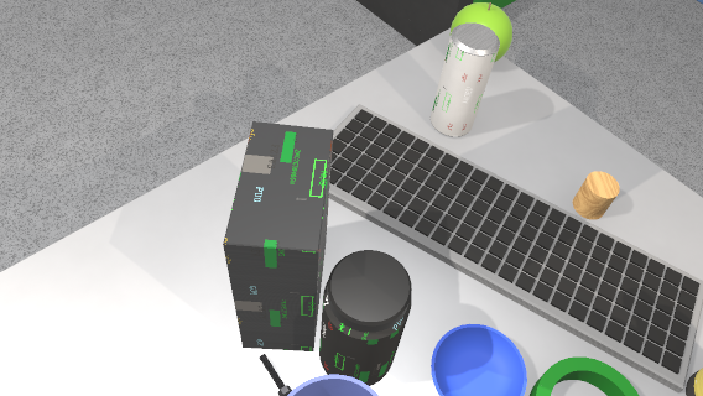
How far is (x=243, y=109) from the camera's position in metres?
1.73

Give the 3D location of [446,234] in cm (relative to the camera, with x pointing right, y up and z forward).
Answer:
(9.7, -3.7, 58.4)

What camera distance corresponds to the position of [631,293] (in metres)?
0.56

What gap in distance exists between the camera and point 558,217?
1.988ft

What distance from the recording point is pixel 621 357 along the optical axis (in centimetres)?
52.4

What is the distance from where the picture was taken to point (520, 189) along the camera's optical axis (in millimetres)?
628

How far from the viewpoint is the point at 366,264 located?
42.9cm

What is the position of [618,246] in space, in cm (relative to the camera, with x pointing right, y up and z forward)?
(28.3, -5.2, 58.8)

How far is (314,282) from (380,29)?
1721 mm

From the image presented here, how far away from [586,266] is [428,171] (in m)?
0.19

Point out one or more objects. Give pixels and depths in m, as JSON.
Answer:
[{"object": "bowl", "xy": [479, 373], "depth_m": 0.514}, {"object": "can", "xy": [463, 78], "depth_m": 0.609}, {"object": "cylinder", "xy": [595, 194], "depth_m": 0.597}]

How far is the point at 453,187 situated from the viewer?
2.035ft

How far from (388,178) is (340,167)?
52 millimetres

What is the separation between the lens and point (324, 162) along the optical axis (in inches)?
16.84
